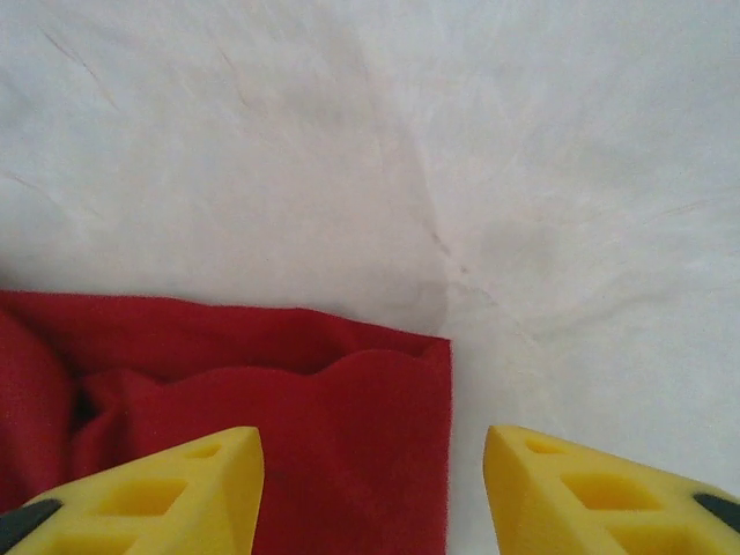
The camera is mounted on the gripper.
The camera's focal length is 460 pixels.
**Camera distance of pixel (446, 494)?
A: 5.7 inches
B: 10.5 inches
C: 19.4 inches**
A

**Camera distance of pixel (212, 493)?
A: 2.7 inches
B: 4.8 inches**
A

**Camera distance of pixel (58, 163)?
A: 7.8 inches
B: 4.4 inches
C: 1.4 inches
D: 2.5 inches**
A

